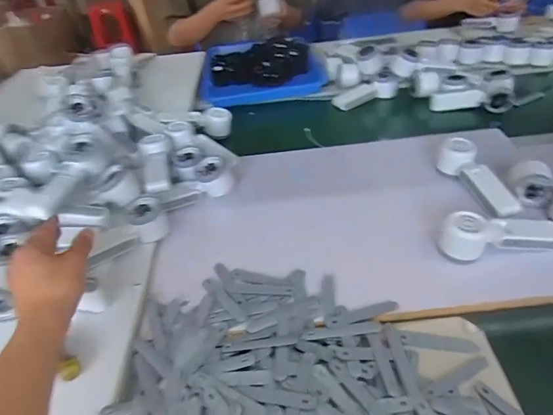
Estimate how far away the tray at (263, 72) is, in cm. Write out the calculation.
Edge pixels: (199, 86), (324, 68)
Actual span ≈ 36.7 cm
Span in the image = sqrt((324 - 199)^2 + (86 - 68)^2) = 126 px
Focal length ≈ 400 px
Depth = focal length * actual span / span in the image = 400 * 36.7 / 126 = 116.5 cm
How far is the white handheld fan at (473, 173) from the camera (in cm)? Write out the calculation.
Edge pixels: (441, 143), (521, 211)
Actual span ≈ 17.0 cm
Span in the image = sqrt((521 - 441)^2 + (211 - 143)^2) = 105 px
Depth = focal length * actual span / span in the image = 400 * 17.0 / 105 = 64.8 cm
